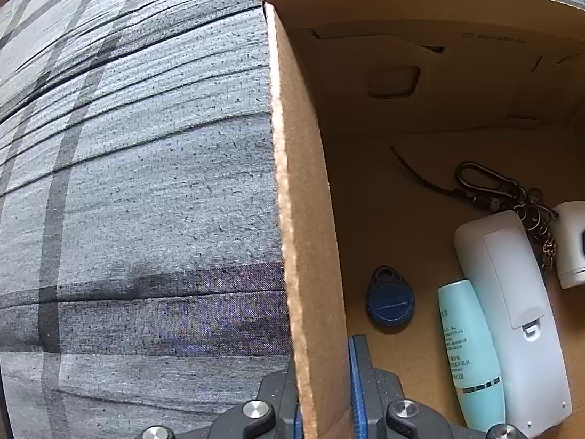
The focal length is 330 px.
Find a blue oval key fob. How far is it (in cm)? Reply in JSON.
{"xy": [390, 301], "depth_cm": 17.6}
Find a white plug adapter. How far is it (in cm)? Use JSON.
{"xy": [572, 245], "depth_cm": 15.6}
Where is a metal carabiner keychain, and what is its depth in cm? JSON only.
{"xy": [487, 189], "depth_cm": 18.6}
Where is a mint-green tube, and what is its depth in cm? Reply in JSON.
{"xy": [470, 354], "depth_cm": 15.1}
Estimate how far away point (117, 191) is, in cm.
21.0
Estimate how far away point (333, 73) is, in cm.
14.7
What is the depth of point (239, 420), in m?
0.074
